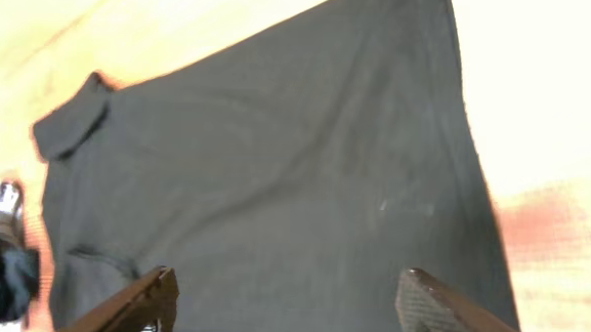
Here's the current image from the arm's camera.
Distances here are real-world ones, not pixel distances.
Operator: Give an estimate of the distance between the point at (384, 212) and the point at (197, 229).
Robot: around 203 millimeters
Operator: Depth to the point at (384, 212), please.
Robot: around 254 millimeters
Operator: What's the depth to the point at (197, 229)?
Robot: around 355 millimeters
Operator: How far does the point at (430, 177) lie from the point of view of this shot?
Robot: around 237 millimeters
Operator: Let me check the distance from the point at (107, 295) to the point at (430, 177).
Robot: around 444 millimeters
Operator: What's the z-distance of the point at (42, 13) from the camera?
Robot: around 494 millimeters
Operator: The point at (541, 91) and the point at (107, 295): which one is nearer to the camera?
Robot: the point at (541, 91)
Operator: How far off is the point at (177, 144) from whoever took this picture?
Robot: around 366 millimeters
